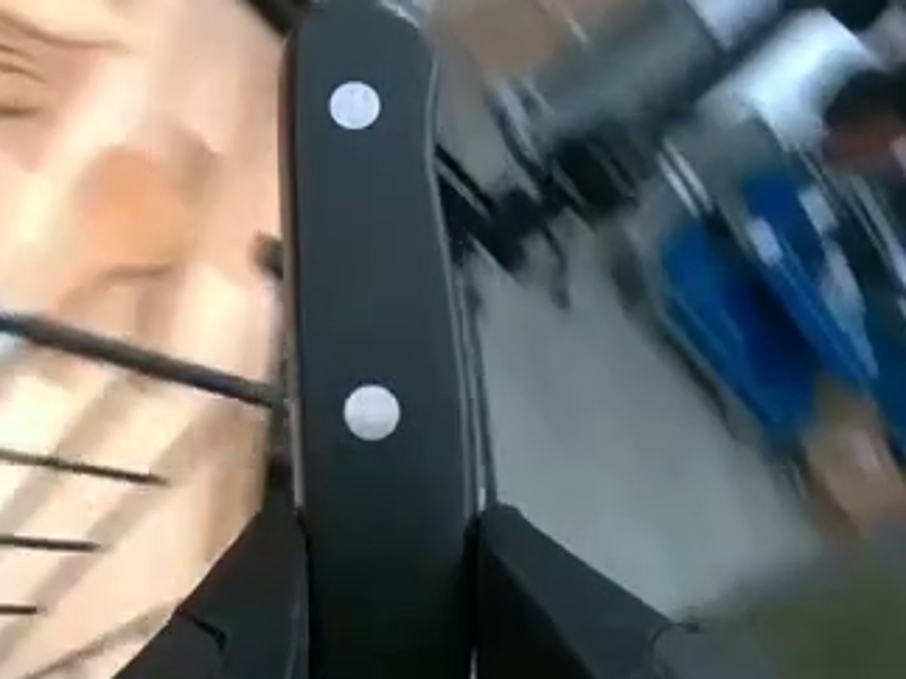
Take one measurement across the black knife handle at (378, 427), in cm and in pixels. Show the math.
Physical size ≈ 2.0 cm
Opposite edges: (295, 432), (469, 422)
Size in the image = √((469 − 295)² + (432 − 422)²) = 174 px
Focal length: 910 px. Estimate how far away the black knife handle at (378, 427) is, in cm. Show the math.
Distance = focal length × physical size ÷ size in the image = 910 × 2.0 ÷ 174 = 10.5 cm
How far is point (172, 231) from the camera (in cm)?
46.5
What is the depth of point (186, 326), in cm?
43.3
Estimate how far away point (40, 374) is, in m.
0.348
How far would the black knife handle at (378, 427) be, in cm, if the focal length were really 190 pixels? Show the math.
Distance = focal length × physical size ÷ size in the image = 190 × 2.0 ÷ 174 = 2.2 cm
